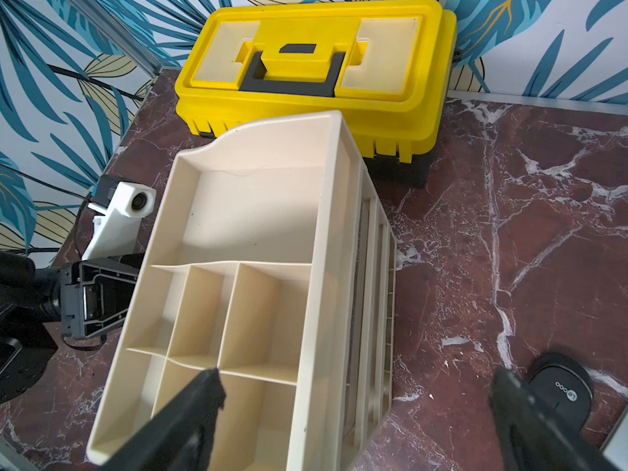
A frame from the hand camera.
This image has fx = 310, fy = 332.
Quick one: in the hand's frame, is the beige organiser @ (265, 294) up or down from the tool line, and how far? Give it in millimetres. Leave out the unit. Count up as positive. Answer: -53
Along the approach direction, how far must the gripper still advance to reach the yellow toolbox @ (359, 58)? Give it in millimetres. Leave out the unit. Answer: 323
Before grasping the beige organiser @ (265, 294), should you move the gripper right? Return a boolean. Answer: false
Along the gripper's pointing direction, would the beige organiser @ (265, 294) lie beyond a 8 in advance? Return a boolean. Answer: false
